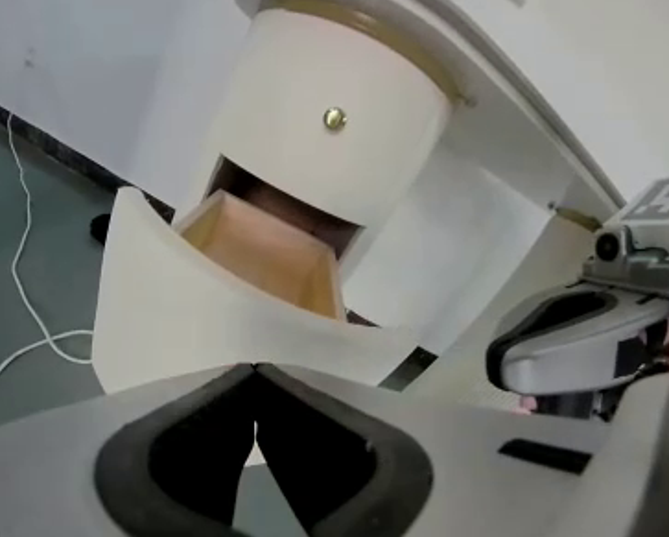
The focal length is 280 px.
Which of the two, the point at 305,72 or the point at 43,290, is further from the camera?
the point at 43,290

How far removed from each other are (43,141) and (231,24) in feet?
3.453

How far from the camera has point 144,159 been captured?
0.819m

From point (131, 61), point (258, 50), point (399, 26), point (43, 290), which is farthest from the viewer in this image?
point (131, 61)

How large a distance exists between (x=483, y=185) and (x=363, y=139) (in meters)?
0.735

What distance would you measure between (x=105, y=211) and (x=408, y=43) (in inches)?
41.92

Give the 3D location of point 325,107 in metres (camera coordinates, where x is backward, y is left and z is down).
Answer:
(-0.314, 0.003, -0.197)

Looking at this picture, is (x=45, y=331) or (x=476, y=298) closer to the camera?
(x=45, y=331)

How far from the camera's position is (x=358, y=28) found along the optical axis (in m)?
0.276

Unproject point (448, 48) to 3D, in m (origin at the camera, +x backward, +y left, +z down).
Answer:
(-0.272, -0.150, -0.245)

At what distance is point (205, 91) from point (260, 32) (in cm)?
59.7

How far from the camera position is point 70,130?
0.734 m

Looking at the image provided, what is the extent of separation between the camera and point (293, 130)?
1.064 ft

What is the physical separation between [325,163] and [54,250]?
794 millimetres

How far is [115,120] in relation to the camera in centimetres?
74.4

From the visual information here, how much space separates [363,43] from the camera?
0.285m

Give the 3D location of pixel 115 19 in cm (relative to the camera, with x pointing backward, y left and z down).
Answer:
(-57.1, 76.4, -94.7)

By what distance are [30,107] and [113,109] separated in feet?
1.923

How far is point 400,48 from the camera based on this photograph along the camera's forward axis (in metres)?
0.294

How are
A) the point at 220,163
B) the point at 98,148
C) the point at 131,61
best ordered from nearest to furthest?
the point at 220,163 → the point at 131,61 → the point at 98,148

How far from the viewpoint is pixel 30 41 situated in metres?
0.509

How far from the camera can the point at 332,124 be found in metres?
0.321

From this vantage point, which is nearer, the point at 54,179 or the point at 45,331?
the point at 45,331
